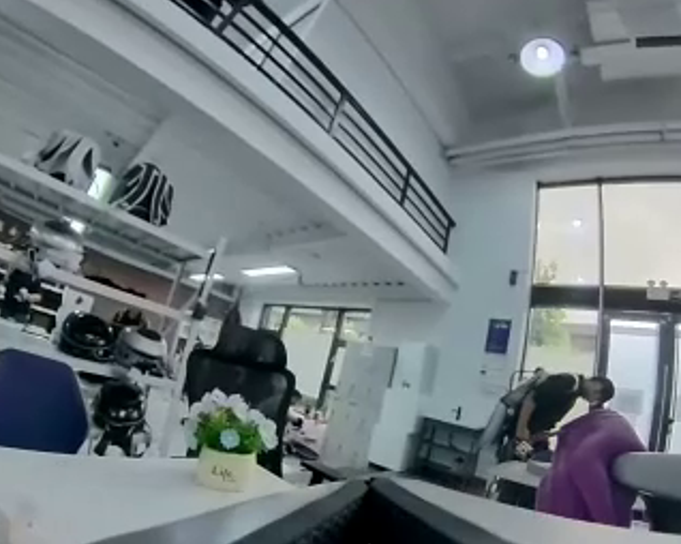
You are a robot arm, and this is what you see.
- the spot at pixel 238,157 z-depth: 229.8 centimeters.
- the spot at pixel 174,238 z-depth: 187.8 centimeters.
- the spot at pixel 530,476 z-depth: 118.8 centimeters.
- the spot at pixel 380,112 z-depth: 366.9 centimeters.
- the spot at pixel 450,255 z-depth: 445.6 centimeters.
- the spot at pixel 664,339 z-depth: 264.5 centimeters.
